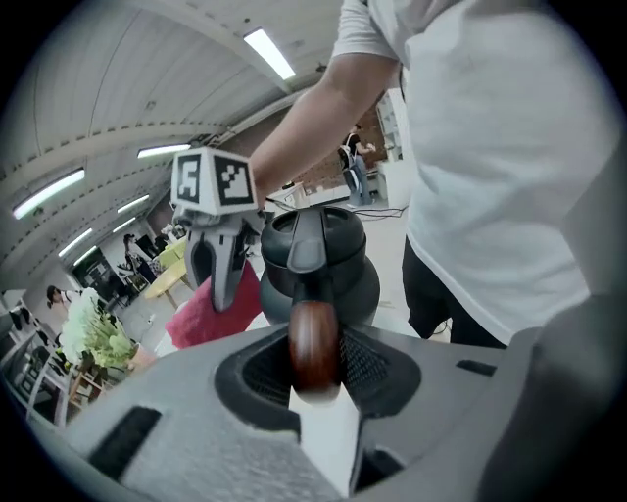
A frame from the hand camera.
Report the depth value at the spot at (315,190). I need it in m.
It's roughly 3.659 metres from the lens.
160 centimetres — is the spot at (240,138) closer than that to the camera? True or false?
False
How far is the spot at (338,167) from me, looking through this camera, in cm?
The spot at (338,167) sits about 326.5 centimetres away.
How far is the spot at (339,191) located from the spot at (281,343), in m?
I get 3.875 metres.
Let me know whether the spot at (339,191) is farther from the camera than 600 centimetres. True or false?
False
